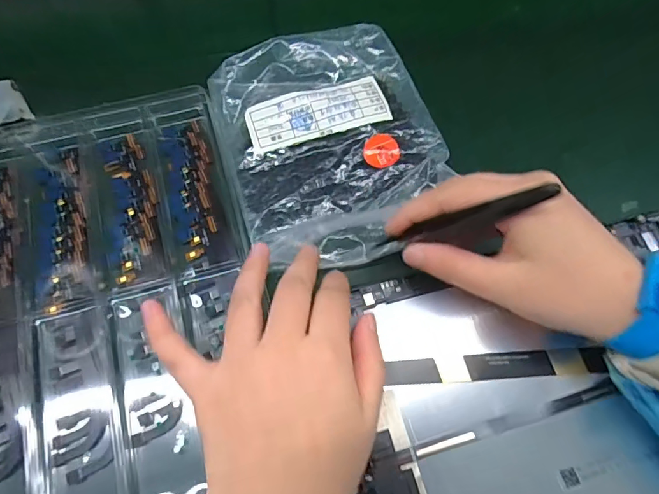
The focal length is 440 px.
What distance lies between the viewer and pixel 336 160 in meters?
0.300

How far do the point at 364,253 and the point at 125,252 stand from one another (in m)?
0.149

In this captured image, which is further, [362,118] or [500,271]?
[362,118]

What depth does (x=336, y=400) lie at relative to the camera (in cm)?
18.9

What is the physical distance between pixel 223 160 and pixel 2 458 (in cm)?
21.2

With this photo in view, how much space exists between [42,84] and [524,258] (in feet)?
1.627

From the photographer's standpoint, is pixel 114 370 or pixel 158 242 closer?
pixel 114 370

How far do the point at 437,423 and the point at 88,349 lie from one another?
195 millimetres

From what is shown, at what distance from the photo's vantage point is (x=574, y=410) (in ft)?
0.734

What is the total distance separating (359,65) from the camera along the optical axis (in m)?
0.320

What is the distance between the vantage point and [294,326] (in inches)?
7.97

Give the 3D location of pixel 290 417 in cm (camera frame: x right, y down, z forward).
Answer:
(-1.6, 6.9, 17.9)

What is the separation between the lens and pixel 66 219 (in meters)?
0.285

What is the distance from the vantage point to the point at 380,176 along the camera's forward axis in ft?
0.974

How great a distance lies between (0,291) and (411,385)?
245mm

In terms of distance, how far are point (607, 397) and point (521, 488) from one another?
63mm

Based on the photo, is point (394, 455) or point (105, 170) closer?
point (394, 455)

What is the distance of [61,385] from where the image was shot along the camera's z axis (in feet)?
0.799

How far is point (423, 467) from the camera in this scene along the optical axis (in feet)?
0.706

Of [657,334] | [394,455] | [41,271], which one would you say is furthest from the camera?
[41,271]

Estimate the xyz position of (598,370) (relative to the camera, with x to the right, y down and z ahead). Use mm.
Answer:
(142, 65, 232)

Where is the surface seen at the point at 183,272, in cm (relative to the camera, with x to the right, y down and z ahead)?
(-8.8, 1.6, 26.6)

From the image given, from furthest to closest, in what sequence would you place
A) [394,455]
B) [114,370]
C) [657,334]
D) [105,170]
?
[105,170] > [114,370] > [394,455] > [657,334]
